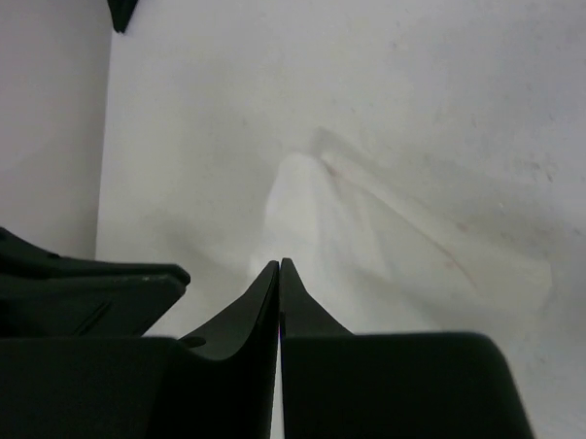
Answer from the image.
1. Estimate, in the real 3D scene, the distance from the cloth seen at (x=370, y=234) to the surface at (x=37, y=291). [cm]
17.9 centimetres
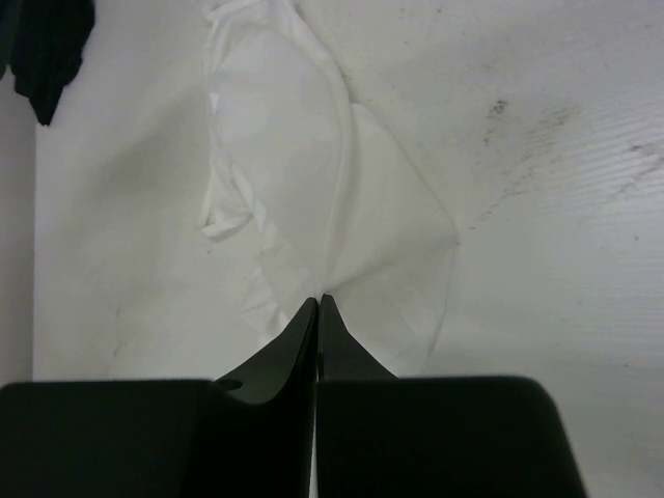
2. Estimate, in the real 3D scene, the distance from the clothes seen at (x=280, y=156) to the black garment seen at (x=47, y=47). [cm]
48.3 centimetres
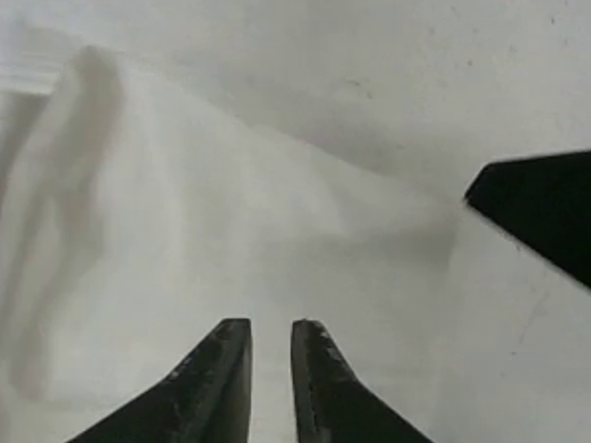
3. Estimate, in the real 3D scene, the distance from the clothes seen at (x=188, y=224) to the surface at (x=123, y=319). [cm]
3.9 centimetres
